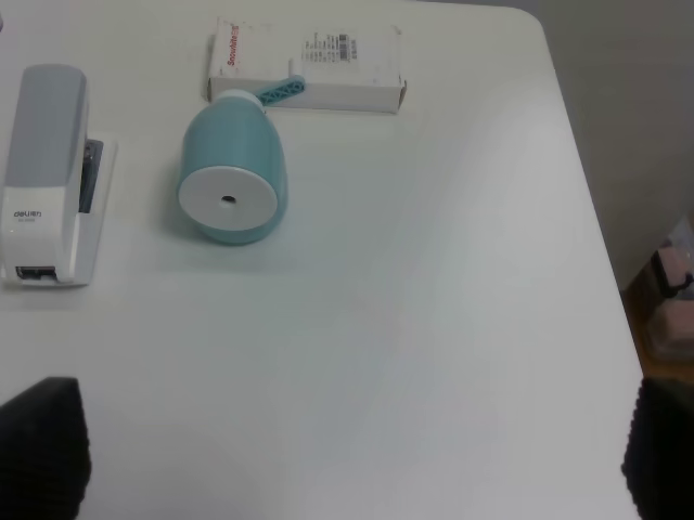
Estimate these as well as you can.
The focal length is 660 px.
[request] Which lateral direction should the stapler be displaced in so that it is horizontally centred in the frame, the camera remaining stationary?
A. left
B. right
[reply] B
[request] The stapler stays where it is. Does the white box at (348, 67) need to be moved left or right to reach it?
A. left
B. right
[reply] A
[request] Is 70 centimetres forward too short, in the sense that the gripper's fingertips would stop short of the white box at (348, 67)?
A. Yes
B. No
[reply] B
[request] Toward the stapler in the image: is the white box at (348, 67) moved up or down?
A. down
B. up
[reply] A
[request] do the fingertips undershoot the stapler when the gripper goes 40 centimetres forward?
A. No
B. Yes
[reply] A
